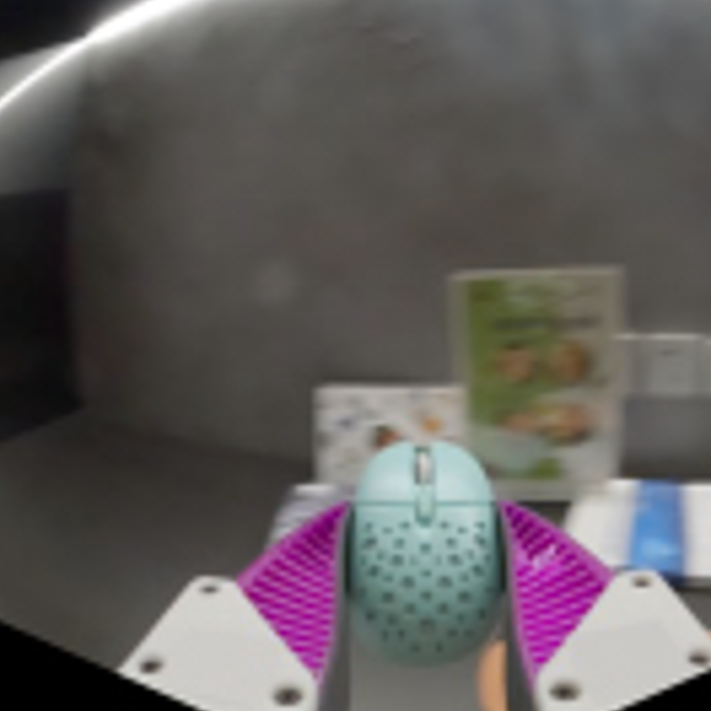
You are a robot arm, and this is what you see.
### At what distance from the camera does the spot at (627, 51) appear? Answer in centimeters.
I'd say 51.0 cm.

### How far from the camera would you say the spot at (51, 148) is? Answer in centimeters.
85.6 cm.

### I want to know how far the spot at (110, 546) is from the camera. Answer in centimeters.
That's 51.0 cm.

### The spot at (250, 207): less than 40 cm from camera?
No

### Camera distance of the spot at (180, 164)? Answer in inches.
Its depth is about 32.0 in.

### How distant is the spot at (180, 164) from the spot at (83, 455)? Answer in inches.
Around 23.1 in, point to point.

